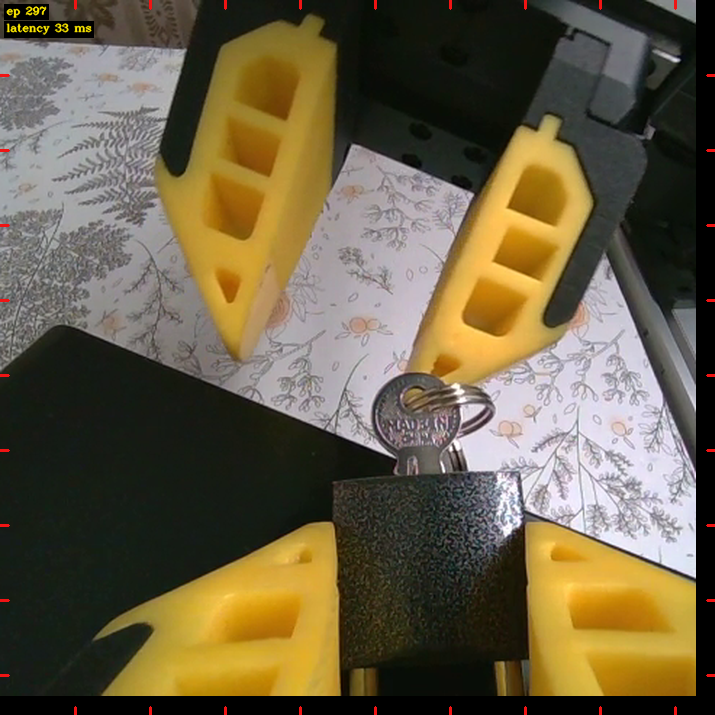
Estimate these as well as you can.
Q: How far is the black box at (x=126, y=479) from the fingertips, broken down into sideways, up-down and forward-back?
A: 0.060 meters to the left, then 0.000 meters up, then 0.019 meters forward
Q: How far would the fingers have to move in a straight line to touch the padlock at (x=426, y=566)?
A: ~0.010 meters
